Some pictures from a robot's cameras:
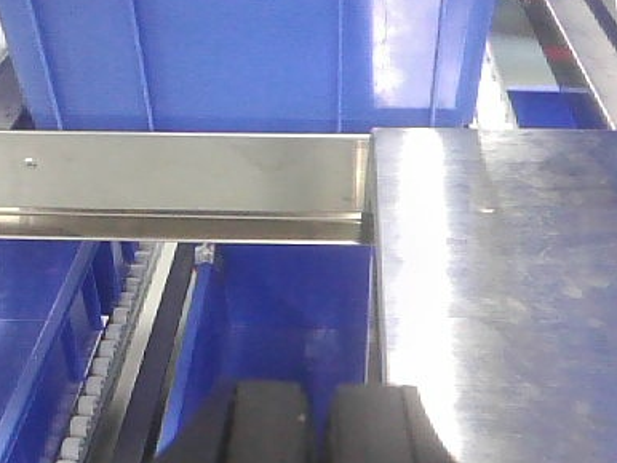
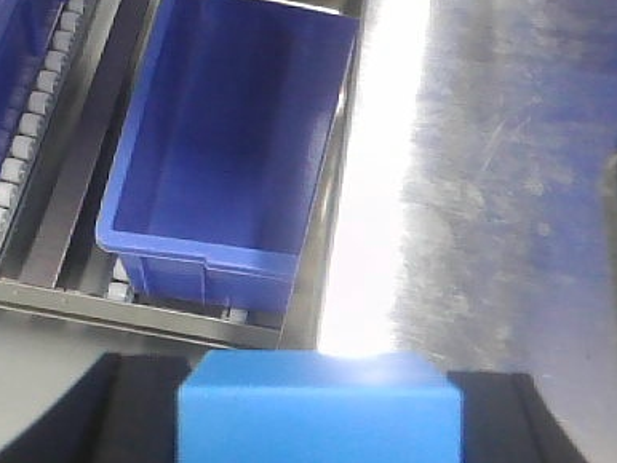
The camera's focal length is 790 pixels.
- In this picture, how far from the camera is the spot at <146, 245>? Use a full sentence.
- The image puts the spot at <146, 245> at a depth of 74.6 centimeters.
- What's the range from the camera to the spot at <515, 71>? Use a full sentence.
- Seen from the camera, the spot at <515, 71> lies at a depth of 39.9 centimeters.
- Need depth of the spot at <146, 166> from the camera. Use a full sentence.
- The estimated depth of the spot at <146, 166> from the camera is 87.0 centimeters.
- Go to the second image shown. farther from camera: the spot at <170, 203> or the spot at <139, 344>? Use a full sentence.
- As for the spot at <170, 203> and the spot at <139, 344>, the farther away is the spot at <139, 344>.
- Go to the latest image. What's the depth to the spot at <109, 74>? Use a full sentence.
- Relative to the camera, the spot at <109, 74> sits at a depth of 106.4 centimeters.
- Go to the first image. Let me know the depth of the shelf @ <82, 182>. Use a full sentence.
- The distance from the camera to the shelf @ <82, 182> is 58.5 centimeters.
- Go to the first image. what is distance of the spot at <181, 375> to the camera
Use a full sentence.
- Measured from the camera, the spot at <181, 375> is 88.4 centimeters away.
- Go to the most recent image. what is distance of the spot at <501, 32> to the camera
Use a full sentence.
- Relative to the camera, the spot at <501, 32> sits at a depth of 41.5 centimeters.
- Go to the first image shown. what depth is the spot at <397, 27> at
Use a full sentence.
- The spot at <397, 27> has a depth from the camera of 51.4 centimeters.
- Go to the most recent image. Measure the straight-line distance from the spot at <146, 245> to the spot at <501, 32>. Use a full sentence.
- Measured in 3D, the distance from the spot at <146, 245> to the spot at <501, 32> is 43.1 centimeters.
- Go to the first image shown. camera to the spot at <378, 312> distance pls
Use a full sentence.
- From the lens, the spot at <378, 312> is about 37.7 centimeters away.
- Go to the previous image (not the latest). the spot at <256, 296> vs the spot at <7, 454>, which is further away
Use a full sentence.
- Between the spot at <7, 454> and the spot at <256, 296>, the one that lies farther from the camera is the spot at <256, 296>.
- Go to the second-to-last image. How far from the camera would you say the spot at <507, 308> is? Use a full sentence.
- The distance between the lens and the spot at <507, 308> is 35.6 centimeters.
